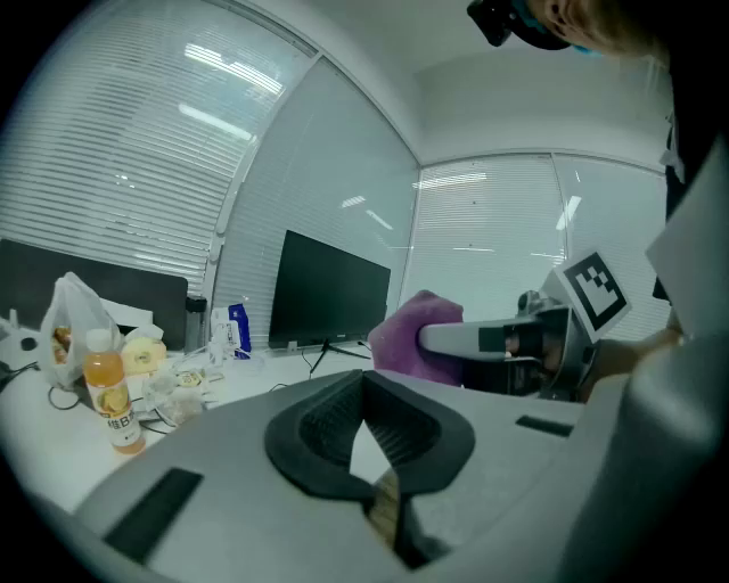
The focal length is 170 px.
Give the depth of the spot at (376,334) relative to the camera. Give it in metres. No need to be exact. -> 0.16 metres
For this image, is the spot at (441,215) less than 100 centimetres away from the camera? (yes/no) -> No
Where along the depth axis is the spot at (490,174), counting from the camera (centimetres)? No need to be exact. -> 104 centimetres
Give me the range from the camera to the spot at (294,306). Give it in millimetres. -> 561 millimetres
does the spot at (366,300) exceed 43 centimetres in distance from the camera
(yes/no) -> Yes
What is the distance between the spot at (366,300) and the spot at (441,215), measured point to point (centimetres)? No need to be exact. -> 101 centimetres
